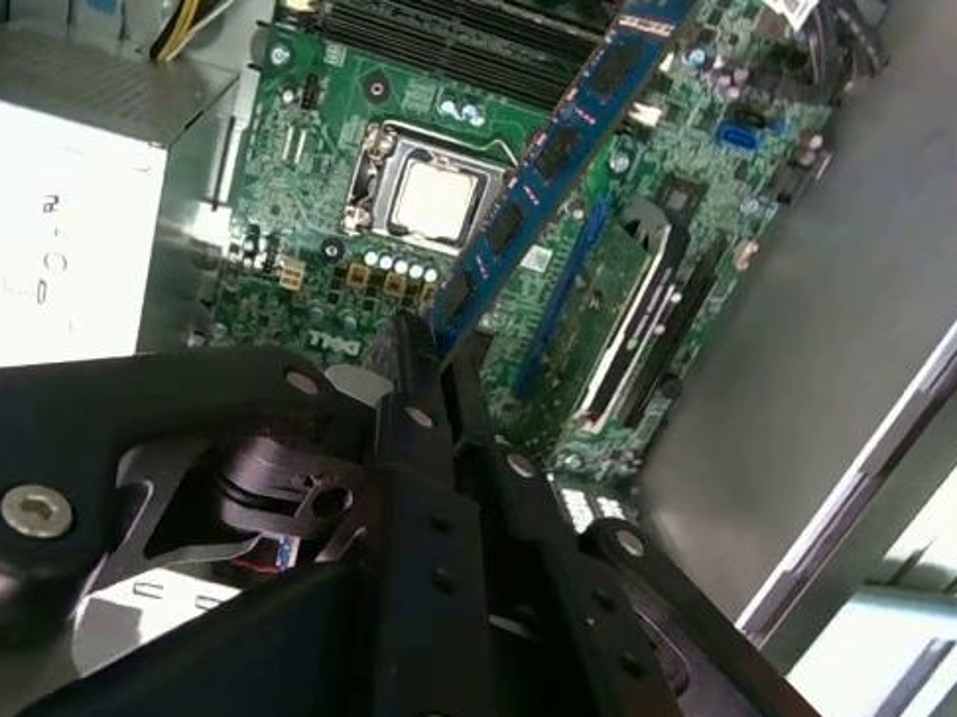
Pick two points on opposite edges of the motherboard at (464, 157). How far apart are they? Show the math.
Physical size ≈ 24.6 cm
Edge pixels: (261, 81), (754, 267)
Size in pixels = √((754 − 261)² + (267 − 81)²) = 527 px
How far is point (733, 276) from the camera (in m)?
0.38
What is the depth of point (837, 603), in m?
0.27
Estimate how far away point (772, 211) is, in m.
0.36
